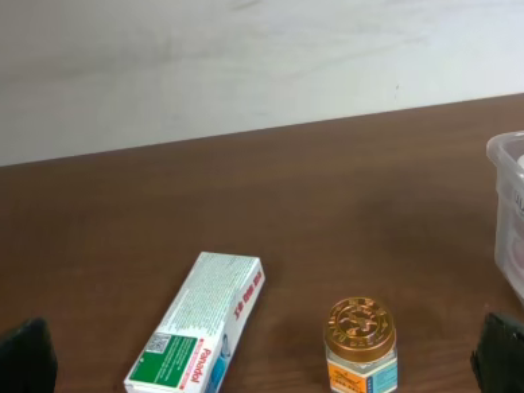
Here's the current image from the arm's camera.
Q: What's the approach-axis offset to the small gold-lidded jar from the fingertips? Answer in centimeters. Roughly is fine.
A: Approximately 11 centimetres.
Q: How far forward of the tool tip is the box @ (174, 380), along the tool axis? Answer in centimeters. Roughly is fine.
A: 10 centimetres or so.
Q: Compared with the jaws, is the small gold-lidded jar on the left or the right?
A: I'm going with right.
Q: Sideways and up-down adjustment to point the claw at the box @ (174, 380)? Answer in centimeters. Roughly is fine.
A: Correction is 5 centimetres left and 14 centimetres down.
